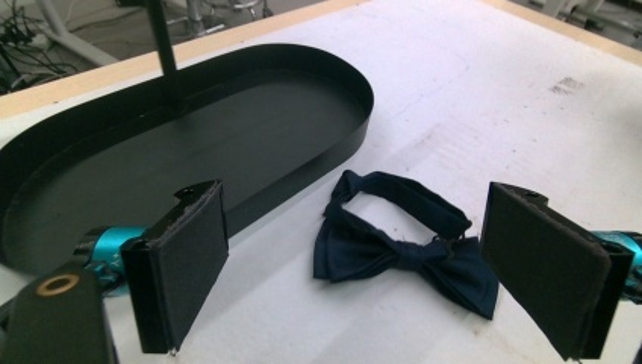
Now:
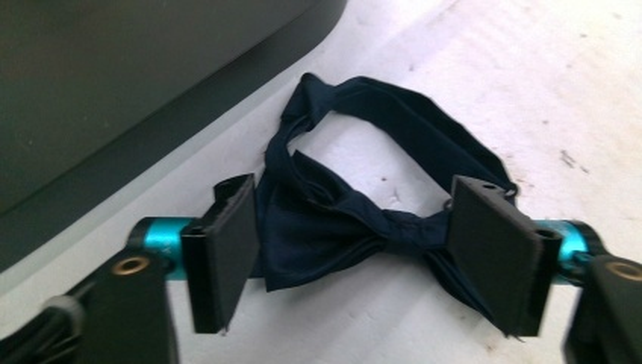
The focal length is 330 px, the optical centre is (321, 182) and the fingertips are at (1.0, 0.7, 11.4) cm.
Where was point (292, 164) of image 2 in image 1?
[342, 214]
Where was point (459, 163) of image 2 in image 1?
[440, 216]
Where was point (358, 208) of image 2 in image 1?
[381, 235]
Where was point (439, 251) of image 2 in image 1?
[436, 265]
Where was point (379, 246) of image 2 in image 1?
[394, 259]
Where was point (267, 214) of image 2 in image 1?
[327, 242]
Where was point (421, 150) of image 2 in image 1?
[418, 211]
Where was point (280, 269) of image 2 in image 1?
[335, 268]
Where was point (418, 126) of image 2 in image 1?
[413, 197]
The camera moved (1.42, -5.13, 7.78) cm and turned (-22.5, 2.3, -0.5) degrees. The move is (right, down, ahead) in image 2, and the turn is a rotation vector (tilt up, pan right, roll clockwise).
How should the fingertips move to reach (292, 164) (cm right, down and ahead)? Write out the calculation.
In image 1: (342, 214)
Lens distortion: small
Without the rotation = (342, 214) rotated by (22.5, -2.3, 0.5) degrees = (329, 82)
Shift in y = 82 - 164 = -82 px
Pixels from centre = 82 - 182 = -100 px
Depth = (focal length * move down - pixels from centre * move ahead) / shift = (330 * (-5.13) - (-100) * 7.78) / (-82) = (-1692.9 - (-778)) / (-82) = -914.9 / (-82) = 11.2 cm
Right of the camera = (x - centre x) * depth / focal length = (292 - 321) * 11.2 / 330 = -1.0 cm
Down from the camera = (y - centre y) * depth / focal length = (164 - 182) * 11.2 / 330 = -0.6 cm
From the fingertips = (right, down, depth) - fingertips = (-1.0, -0.6, 11.2) - (1.0, 0.7, 11.4) = (-2.0, -1.3, -0.2) cm
If I closed now, would that point be between the fingertips? maybe
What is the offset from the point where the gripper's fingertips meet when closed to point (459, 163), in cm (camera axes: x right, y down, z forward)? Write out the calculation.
In image 1: (440, 216)
Lens distortion: small
Without the rotation = (440, 216) rotated by (22.5, -2.3, 0.5) degrees = (429, 85)
Shift in y = 85 - 163 = -78 px
Pixels from centre = 85 - 182 = -97 px
Depth = (focal length * move down - pixels from centre * move ahead) / shift = (330 * (-5.13) - (-97) * 7.78) / (-78) = (-1692.9 - (-754.66)) / (-78) = -938.24 / (-78) = 12.0 cm
Right of the camera = (x - centre x) * depth / focal length = (459 - 321) * 12.0 / 330 = 5.0 cm
Down from the camera = (y - centre y) * depth / focal length = (163 - 182) * 12.0 / 330 = -0.7 cm
From the fingertips = (right, down, depth) - fingertips = (5.0, -0.7, 12.0) - (1.0, 0.7, 11.4) = (4.0, -1.4, 0.6) cm
If I closed now, would that point be between the fingertips? maybe
